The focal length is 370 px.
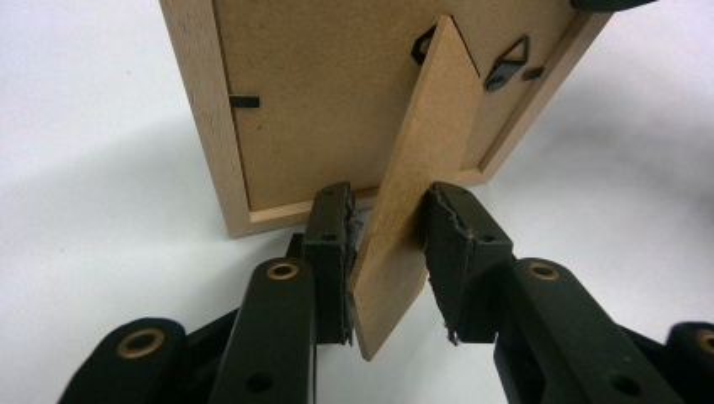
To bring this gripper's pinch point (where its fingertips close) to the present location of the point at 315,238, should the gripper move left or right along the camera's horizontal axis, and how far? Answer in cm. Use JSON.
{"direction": "left", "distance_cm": 1.8}

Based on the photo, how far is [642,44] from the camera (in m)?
0.26

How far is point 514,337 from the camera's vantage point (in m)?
0.07

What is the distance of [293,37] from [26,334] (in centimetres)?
12.9

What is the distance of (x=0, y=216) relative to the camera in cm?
13.8

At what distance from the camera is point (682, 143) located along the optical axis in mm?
211

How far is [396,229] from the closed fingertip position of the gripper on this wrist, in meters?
0.03

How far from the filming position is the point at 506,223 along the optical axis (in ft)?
0.54

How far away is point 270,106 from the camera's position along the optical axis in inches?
3.51

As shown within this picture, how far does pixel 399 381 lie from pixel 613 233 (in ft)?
0.41

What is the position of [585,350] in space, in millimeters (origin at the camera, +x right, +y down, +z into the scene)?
(31, 20, 49)

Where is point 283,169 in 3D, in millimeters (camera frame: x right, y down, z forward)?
(-22, -10, 111)

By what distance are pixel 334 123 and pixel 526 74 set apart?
6.5 cm

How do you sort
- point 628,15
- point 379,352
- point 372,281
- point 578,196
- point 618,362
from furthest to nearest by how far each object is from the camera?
point 628,15 > point 578,196 > point 379,352 > point 372,281 > point 618,362

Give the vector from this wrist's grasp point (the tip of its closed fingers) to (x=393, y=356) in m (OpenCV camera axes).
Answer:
(0.003, 0.052, 0.017)

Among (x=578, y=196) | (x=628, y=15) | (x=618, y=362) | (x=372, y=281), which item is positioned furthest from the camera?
(x=628, y=15)

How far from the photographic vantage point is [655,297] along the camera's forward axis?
0.510 feet

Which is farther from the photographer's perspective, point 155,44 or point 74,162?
point 155,44

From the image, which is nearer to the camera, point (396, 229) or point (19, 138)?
point (396, 229)

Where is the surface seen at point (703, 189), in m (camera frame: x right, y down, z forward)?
(0.184, -0.007, 0.194)

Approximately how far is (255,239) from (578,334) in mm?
118

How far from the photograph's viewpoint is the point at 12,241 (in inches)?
5.25

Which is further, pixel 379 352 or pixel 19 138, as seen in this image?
pixel 19 138

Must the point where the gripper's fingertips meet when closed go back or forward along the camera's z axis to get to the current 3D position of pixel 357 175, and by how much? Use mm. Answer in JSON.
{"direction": "forward", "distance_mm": 20}

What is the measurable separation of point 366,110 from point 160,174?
0.10 metres

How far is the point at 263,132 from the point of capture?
0.312ft

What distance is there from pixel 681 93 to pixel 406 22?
25.5 cm
